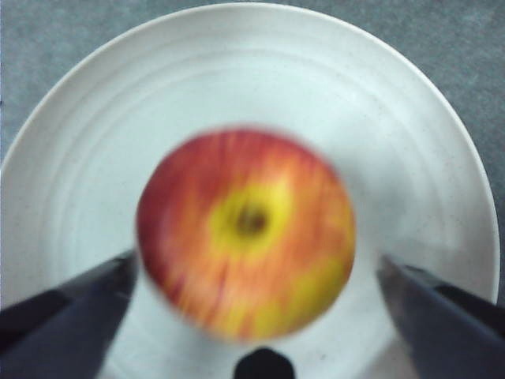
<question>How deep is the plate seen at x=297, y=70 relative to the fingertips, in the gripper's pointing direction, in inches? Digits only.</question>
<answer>2.5</answer>
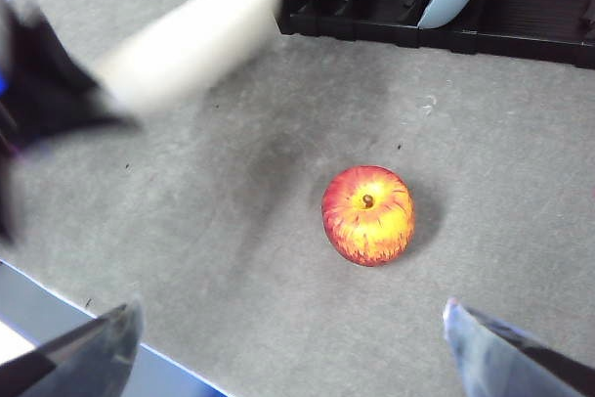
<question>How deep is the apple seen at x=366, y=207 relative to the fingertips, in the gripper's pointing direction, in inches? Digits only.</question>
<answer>7.3</answer>
